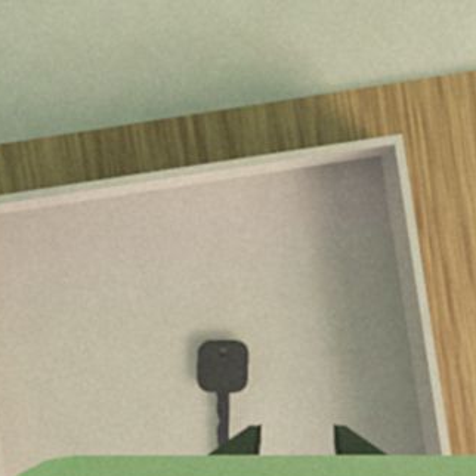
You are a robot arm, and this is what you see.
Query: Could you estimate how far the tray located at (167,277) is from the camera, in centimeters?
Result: The tray sits about 25 cm away.
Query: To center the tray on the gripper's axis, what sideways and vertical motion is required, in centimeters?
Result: Move 6 cm to the left and 3 cm up to align with the tray.
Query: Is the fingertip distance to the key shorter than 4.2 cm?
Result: No
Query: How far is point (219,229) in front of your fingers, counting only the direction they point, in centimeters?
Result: Around 9 cm to go.
